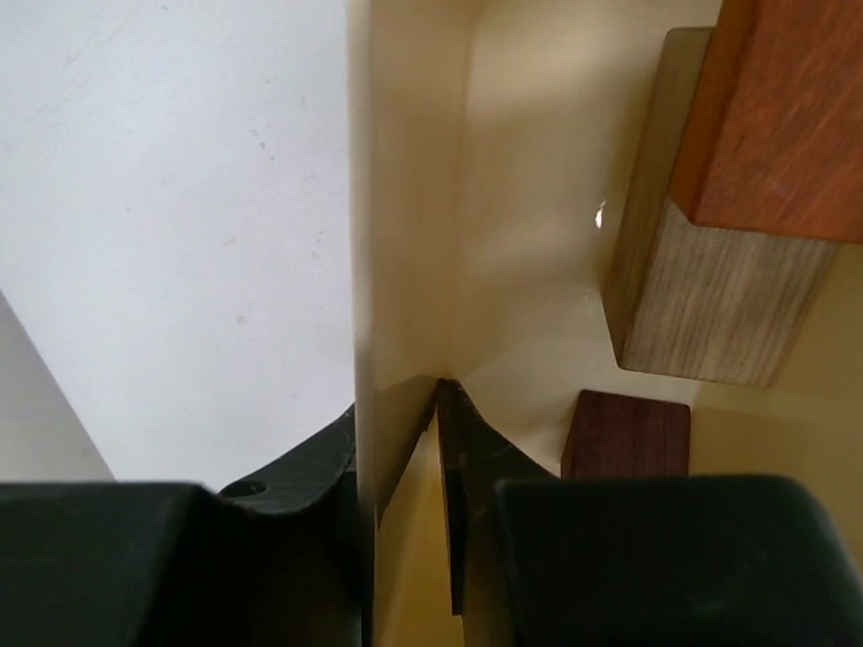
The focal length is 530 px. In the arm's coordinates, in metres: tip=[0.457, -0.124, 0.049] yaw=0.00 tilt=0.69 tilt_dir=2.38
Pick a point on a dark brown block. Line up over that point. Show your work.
Dark brown block: at (622, 434)
Spot straight below the gripper: (452, 357)
Gap right in the image: about 0.054 m
Gap up in the image: about -0.010 m
Image right, in the arm's axes = (cos(yaw), sin(yaw)) = (cos(0.00), sin(0.00)) = (1.000, 0.000)
Image up, in the arm's axes = (-sin(yaw), cos(yaw)) = (0.000, 1.000)
Move = gap right * image right + gap up * image up = 0.054 * (1.000, 0.000) + (-0.010) * (0.000, 1.000) = (0.054, -0.010) m
New position = tip + move = (0.457, -0.124) + (0.054, -0.010) = (0.511, -0.134) m
Length of the move = sqrt(0.054^2 + (-0.010)^2) = 0.055 m
Lined up to begin with (within 0.02 m)? 0.055 >= 0.02, so no
